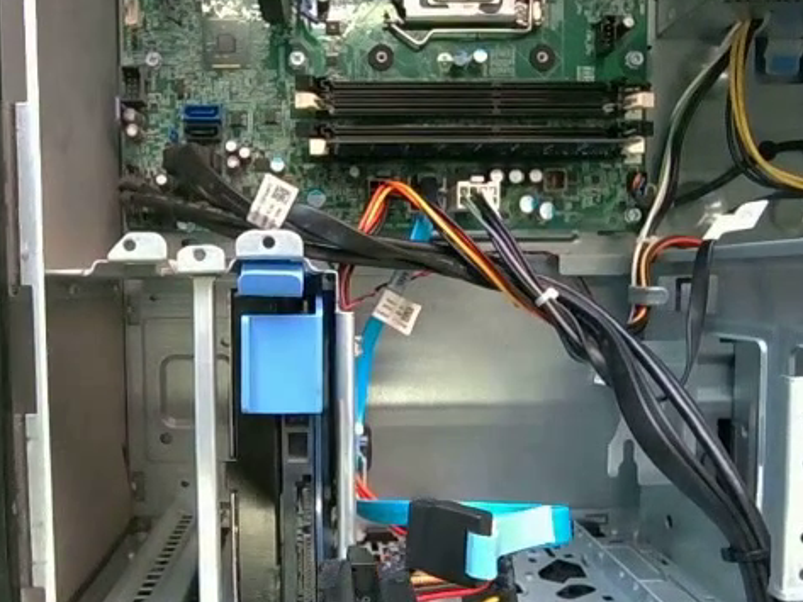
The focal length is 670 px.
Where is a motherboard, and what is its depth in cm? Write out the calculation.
Pixel: (336, 53)
Opposite edges: (121, 72), (647, 72)
Size in the image = 647 - 121 = 526 px
True size ≈ 24.2 cm
Depth = focal length · true size / size in the image = 670 · 24.2 / 526 = 30.8 cm
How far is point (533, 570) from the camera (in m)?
0.294
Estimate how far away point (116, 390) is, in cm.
30.7
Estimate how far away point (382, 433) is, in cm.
33.7
